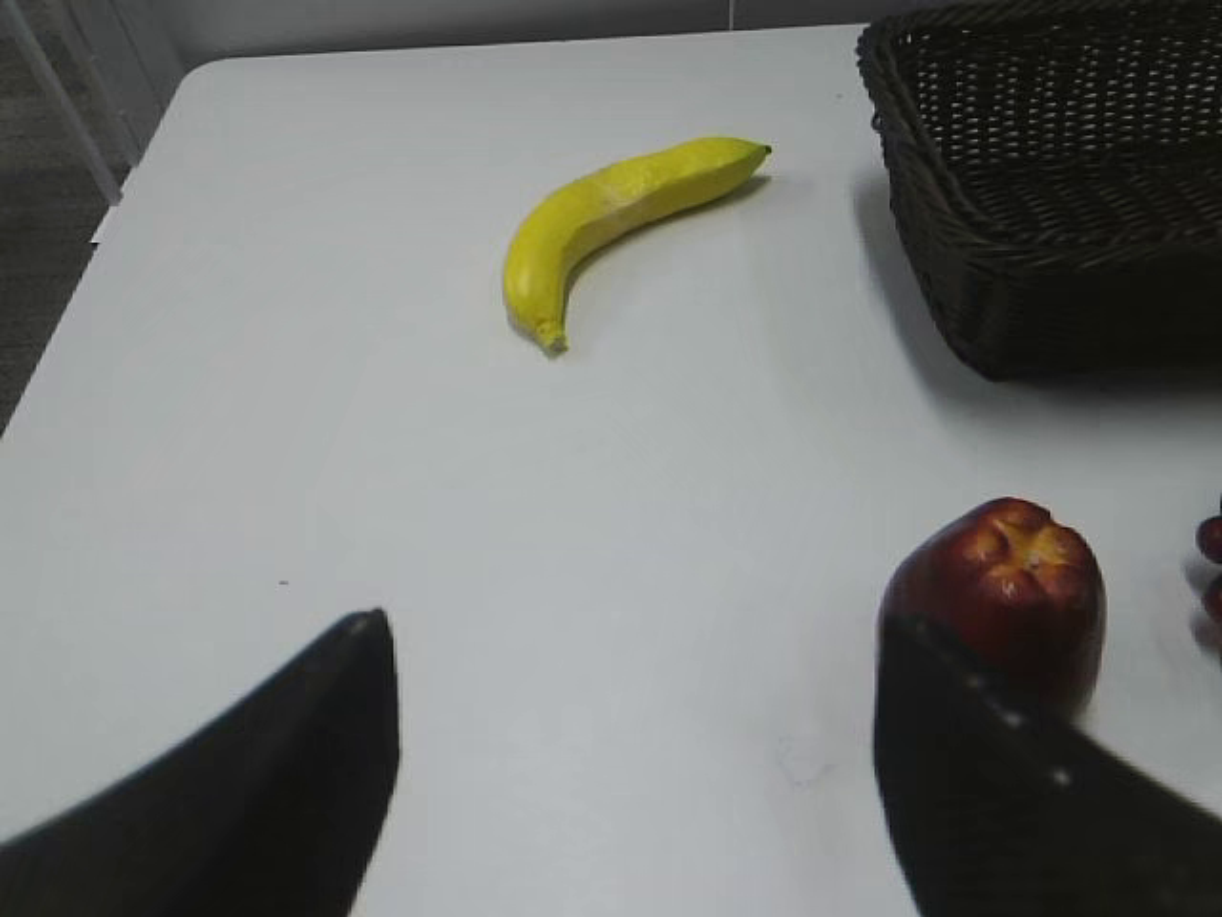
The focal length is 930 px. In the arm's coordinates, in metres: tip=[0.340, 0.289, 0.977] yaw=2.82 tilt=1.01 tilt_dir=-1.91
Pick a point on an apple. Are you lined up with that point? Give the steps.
Apple: pixel (1003, 595)
Going straight down, the gripper lands: below the image
Gap right in the image ≈ 0.124 m
Gap up in the image ≈ 0.095 m
Image right, in the arm's axes = (cos(yaw), sin(yaw)) = (cos(2.82), sin(2.82)) = (-0.949, 0.316)
Image up, in the arm's axes = (-sin(yaw), cos(yaw)) = (-0.316, -0.949)
Move = gap right · image right + gap up · image up = 0.124 · (-0.949, 0.316) + 0.095 · (-0.316, -0.949) = (-0.148, -0.051) m
Goal = tip + move = (0.340, 0.289) + (-0.148, -0.051) = (0.192, 0.238) m
Distance to move = √((-0.148)² + (-0.051)²) = 0.157 m
Lined up (within 0.02 m)? 0.157 ≥ 0.02, so no
